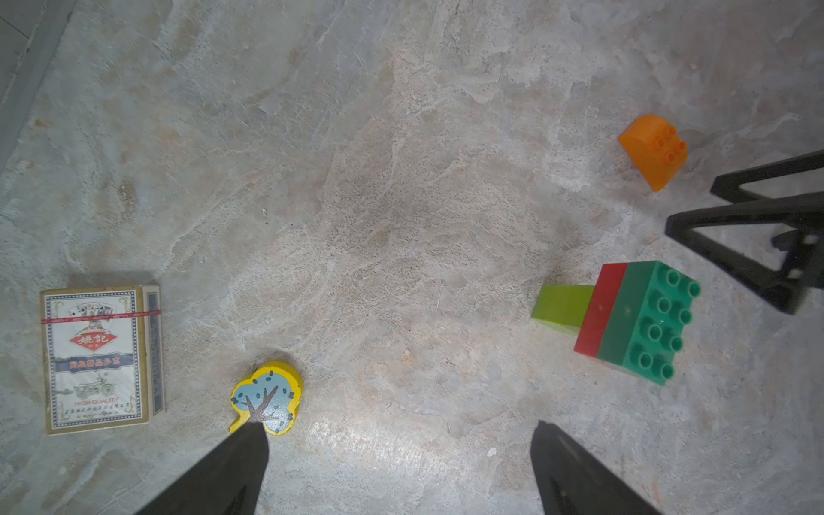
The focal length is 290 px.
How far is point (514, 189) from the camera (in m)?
0.255
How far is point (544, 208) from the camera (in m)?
0.259
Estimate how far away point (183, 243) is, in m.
0.211
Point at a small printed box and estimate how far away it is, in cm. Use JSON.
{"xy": [101, 324], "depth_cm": 18.6}
